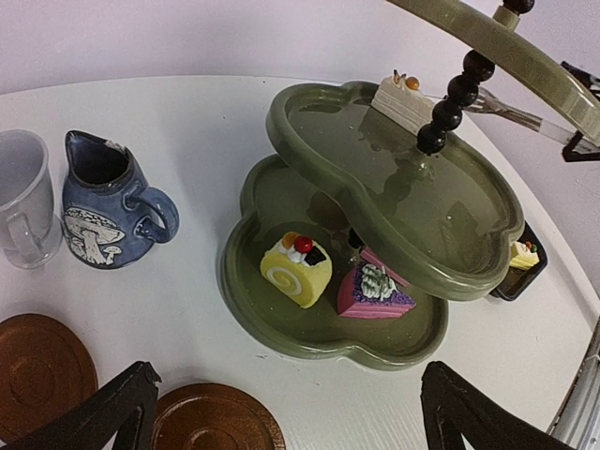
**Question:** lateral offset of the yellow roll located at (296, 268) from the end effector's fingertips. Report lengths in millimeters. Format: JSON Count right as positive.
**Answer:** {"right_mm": 4}

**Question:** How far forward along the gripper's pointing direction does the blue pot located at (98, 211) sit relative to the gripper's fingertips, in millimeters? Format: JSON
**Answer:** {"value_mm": 128}

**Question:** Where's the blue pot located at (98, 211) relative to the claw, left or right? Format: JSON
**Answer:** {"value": "left"}

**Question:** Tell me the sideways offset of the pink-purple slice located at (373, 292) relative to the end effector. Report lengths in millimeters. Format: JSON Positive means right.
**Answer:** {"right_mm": 74}

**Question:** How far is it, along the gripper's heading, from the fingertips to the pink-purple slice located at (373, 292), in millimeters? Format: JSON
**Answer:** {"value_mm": 161}

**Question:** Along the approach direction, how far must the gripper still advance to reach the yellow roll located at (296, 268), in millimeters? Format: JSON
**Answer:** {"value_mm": 153}

